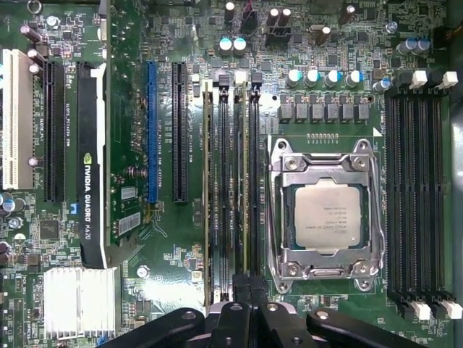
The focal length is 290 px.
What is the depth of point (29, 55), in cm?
17.6
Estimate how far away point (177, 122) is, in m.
0.19
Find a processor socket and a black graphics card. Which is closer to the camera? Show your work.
Processor socket: pixel (328, 214), depth ~ 18.7 cm
Black graphics card: pixel (91, 182), depth ~ 12.0 cm
Comparison: 12.0 < 18.7
Closer: black graphics card
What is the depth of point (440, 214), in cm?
19.4
